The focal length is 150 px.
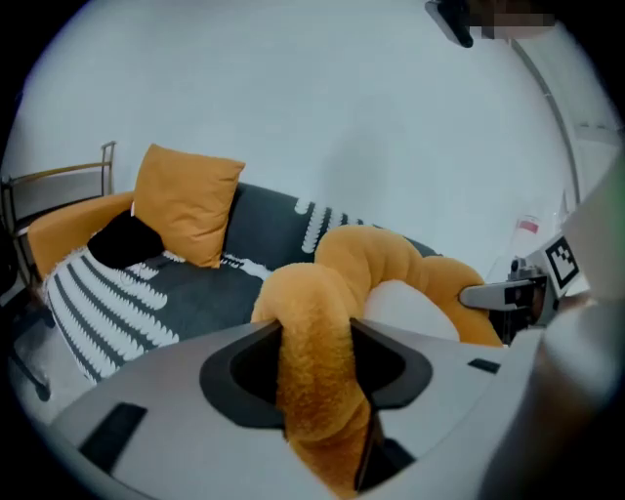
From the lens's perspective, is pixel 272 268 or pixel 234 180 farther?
pixel 272 268

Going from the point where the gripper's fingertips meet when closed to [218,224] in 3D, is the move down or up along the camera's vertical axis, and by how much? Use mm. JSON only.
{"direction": "up", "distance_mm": 138}

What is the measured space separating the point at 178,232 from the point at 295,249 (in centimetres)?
40.3

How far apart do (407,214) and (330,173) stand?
364 mm

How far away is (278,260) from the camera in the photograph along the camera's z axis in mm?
530

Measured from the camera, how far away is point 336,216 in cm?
52.8

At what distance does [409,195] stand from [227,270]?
76.0 centimetres

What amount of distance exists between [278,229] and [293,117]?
433 mm

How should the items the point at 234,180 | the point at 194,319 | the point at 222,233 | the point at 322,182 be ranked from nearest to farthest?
the point at 194,319, the point at 234,180, the point at 222,233, the point at 322,182

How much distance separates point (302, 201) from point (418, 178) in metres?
0.49

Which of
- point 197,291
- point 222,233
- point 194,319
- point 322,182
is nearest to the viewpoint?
point 194,319

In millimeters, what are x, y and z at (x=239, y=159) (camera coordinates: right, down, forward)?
(-305, -367, 505)

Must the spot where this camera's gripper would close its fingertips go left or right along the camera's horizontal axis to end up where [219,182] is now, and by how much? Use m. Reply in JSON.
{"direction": "left", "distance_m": 0.294}

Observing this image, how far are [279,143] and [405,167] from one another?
0.50 m

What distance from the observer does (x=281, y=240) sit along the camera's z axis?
517 mm

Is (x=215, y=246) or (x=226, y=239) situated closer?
(x=215, y=246)

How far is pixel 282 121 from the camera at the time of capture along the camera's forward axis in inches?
17.64

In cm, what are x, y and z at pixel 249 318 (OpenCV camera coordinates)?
(-16.7, 17.6, 33.8)

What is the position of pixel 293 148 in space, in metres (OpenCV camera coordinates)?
(-0.081, -0.382, 0.490)

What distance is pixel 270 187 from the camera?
21.44 inches

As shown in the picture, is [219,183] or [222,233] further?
[222,233]

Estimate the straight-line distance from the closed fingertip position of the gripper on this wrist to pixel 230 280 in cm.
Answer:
42.5

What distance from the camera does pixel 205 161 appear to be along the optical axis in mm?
354

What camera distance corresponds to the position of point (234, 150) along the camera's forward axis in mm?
490

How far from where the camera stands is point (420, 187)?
51.4 centimetres

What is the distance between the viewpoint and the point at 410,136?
1.438 feet

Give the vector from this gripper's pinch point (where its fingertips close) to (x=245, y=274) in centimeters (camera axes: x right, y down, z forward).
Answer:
(-25.0, 3.4, 37.4)
